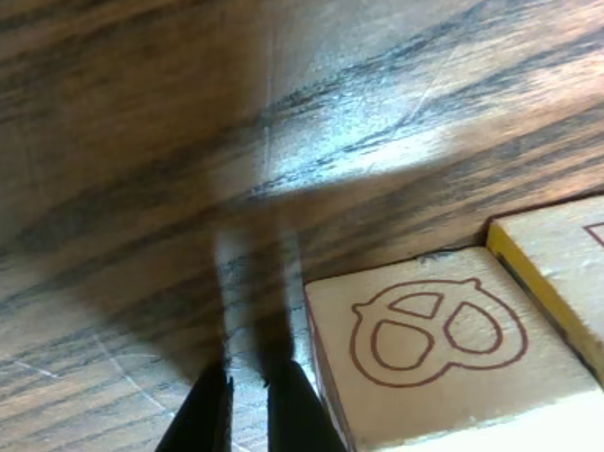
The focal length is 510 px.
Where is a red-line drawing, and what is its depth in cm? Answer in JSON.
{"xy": [456, 294], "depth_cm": 7.5}
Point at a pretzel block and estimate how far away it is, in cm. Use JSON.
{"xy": [467, 404], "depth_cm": 6.3}
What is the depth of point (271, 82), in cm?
6.1
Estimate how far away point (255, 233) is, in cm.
7.5
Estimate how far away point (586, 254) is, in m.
0.071
